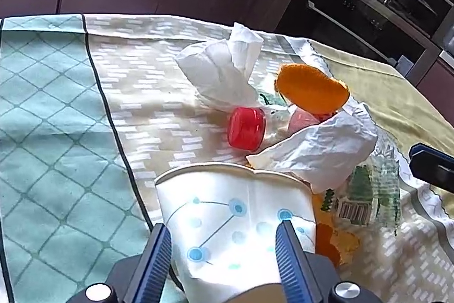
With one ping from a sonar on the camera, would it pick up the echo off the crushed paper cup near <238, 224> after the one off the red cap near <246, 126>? No
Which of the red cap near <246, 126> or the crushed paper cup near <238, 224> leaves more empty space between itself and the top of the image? The crushed paper cup
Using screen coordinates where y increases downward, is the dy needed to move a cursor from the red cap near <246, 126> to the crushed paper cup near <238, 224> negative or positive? Positive
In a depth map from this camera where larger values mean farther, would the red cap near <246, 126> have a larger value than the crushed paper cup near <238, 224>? Yes
